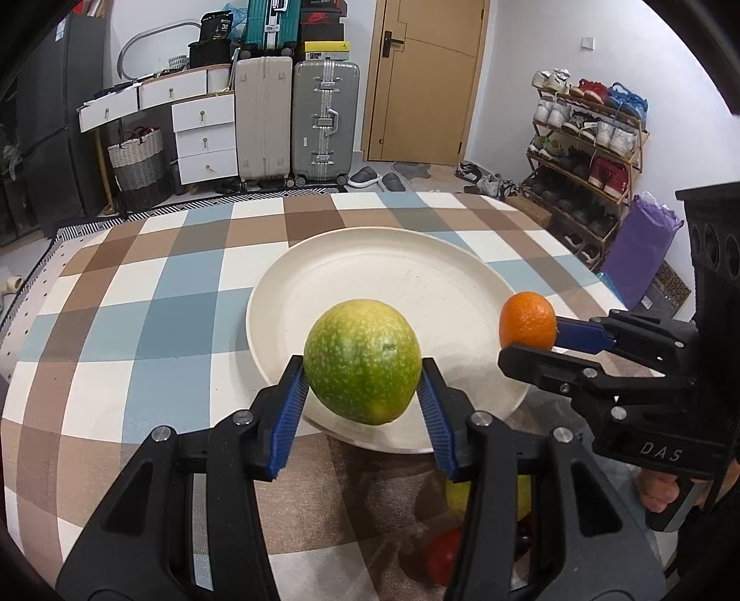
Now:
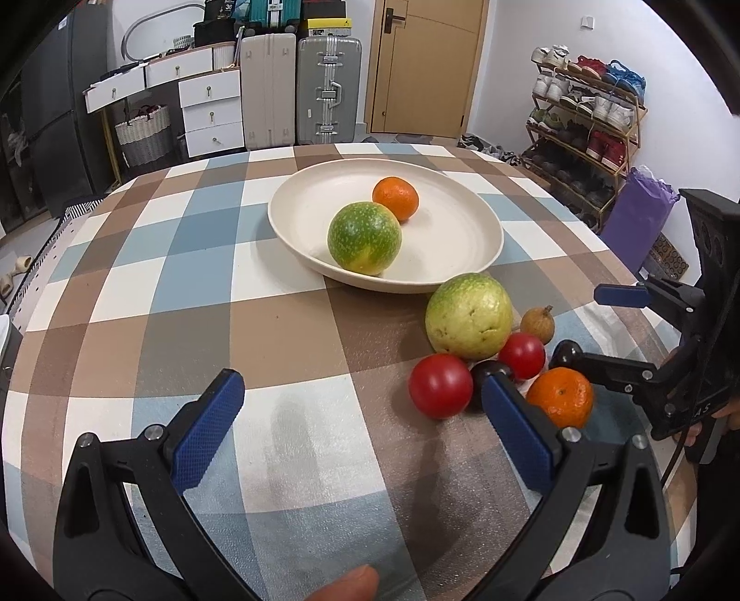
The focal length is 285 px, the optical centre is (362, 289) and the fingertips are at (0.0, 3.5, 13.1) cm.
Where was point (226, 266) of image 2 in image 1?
[201, 390]
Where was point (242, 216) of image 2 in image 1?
[219, 307]
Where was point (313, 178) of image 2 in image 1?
[304, 258]
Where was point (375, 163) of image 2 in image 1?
[376, 233]
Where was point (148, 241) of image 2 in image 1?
[115, 330]
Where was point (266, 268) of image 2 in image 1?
[248, 394]
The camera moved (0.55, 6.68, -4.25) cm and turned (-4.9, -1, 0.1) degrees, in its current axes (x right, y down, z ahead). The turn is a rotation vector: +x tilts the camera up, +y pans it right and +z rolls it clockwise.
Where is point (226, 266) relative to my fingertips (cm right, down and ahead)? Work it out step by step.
Match in image 1: (201, 390)
Lens distortion: too large to triangulate
Estimated depth ≈ 19.8 cm
Right of the camera ≈ -10.3 cm
Down from the camera ≈ -1.7 cm
Offset = (right, down, depth) − fingertips = (-10.3, -1.7, 19.8) − (0.0, 3.5, 13.1) = (-10.3, -5.2, 6.7) cm
Between the fingers? no
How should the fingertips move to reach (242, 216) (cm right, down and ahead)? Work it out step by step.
Match in image 1: (219, 307)
Lens distortion: too large to triangulate
Estimated depth ≈ 24.8 cm
Right of the camera ≈ -11.4 cm
Down from the camera ≈ -7.0 cm
Offset = (right, down, depth) − fingertips = (-11.4, -7.0, 24.8) − (0.0, 3.5, 13.1) = (-11.4, -10.5, 11.7) cm
Between the fingers? no
